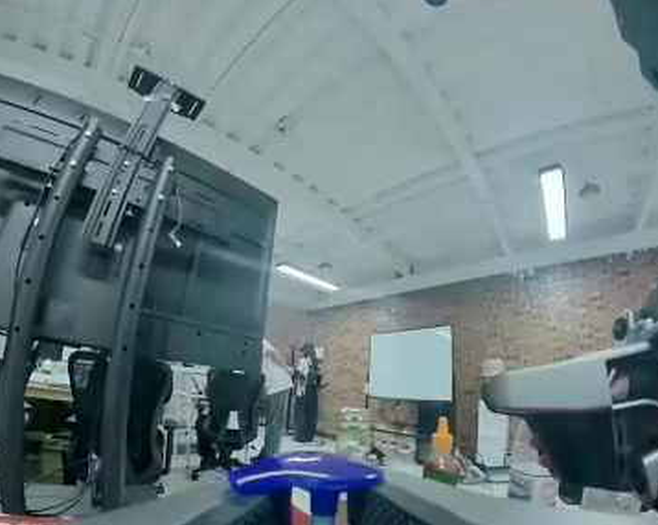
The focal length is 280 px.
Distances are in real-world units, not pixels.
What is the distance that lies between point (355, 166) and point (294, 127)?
72.0cm

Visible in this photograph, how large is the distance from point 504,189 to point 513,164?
1.271 feet

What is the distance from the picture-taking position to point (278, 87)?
2.046 m

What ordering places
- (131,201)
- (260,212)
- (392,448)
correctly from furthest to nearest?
(392,448) > (260,212) > (131,201)

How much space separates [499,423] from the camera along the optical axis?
258.1 cm

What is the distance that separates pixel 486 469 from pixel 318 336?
388.2cm

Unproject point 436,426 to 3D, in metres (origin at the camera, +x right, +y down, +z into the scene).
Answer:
(1.406, 2.021, 2.979)

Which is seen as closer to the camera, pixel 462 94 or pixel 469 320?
pixel 462 94

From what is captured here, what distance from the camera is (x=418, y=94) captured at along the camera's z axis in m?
1.846

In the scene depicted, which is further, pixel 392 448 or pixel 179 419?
pixel 392 448

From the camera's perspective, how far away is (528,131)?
7.054ft

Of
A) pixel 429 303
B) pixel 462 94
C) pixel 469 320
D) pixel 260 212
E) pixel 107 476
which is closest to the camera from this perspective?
pixel 107 476

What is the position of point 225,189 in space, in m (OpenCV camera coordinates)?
(-0.372, -0.274, 0.993)

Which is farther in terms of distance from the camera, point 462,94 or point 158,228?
point 462,94

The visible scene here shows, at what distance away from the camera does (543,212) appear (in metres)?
3.046

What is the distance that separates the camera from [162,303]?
26.95 inches

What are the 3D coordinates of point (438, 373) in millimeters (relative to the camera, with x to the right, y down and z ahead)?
(1372, 1322, 3106)

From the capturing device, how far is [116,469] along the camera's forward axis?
381mm

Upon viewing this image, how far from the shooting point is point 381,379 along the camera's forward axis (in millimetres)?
3595

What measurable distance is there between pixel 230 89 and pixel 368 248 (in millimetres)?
2632

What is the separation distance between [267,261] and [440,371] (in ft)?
9.559

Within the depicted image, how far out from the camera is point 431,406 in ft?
10.331

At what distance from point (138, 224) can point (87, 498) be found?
0.692m
